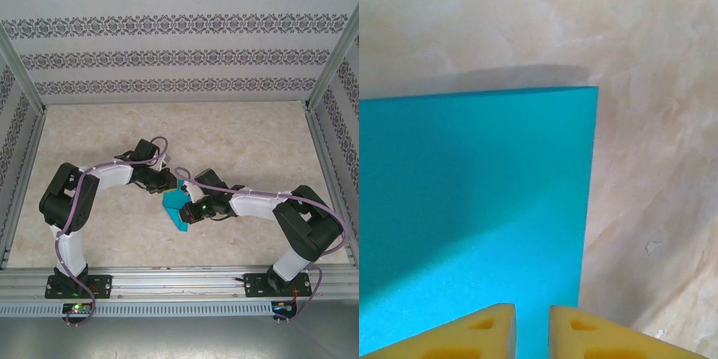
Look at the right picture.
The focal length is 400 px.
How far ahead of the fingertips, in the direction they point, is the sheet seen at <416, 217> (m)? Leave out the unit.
0.016
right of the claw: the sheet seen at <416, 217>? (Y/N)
N
